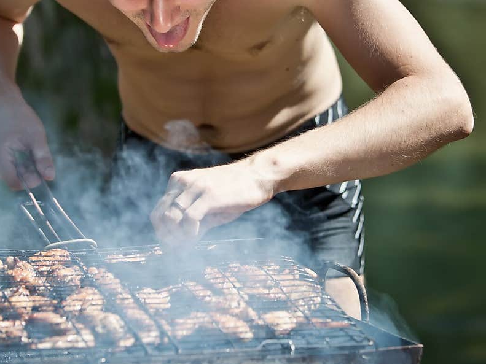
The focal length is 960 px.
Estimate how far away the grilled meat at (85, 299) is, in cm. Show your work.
Opposite edges: (61, 303), (103, 298)
True span ≈ 9.1 cm
Span in pixels = √((103 − 61)² + (303 − 298)²) = 42 px
Depth = focal length × true span / span in pixels = 960 × 9.1 / 42 = 208.0 cm
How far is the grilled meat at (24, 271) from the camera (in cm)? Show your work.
Opposite edges: (6, 266), (44, 281)
True span ≈ 9.2 cm
Span in pixels = √((44 − 6)² + (281 − 266)²) = 41 px
Depth = focal length × true span / span in pixels = 960 × 9.2 / 41 = 215.4 cm
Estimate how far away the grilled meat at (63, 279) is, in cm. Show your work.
Opposite edges: (47, 281), (81, 281)
True span ≈ 7.8 cm
Span in pixels = 81 − 47 = 34 px
Depth = focal length × true span / span in pixels = 960 × 7.8 / 34 = 220.2 cm
